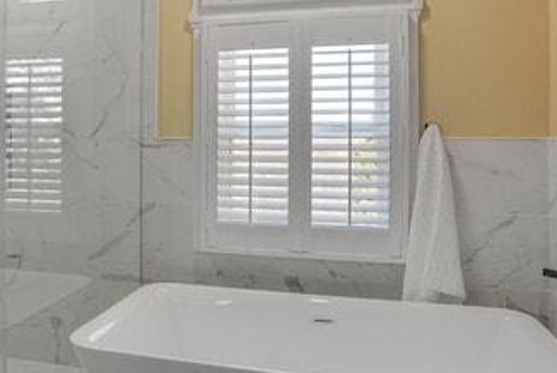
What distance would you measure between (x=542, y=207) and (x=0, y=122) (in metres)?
2.13

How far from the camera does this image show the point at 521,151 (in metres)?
2.22

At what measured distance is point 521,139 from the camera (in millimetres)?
2212

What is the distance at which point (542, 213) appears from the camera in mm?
2234

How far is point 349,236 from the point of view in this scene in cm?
232

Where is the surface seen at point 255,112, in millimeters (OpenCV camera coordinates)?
(-118, -352, 2300)

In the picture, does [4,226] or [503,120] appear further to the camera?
[503,120]

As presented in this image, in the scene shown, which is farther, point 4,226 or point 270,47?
point 270,47

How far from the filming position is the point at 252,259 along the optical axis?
2414 millimetres

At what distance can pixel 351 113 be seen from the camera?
2.24 metres

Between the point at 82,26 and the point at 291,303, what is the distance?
1412 mm

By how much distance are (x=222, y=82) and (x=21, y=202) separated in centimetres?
109

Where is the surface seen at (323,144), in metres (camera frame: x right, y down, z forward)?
(0.19, -0.20, 2.27)

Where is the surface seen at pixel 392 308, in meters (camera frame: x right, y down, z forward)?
(0.43, 0.47, 2.08)

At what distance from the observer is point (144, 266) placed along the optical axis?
8.18 ft

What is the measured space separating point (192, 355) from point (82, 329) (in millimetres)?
630

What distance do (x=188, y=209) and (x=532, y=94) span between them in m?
1.59

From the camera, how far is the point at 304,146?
2284mm

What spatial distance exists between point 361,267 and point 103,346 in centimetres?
121

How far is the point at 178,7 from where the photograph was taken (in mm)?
2348

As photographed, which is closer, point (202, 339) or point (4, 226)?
point (4, 226)
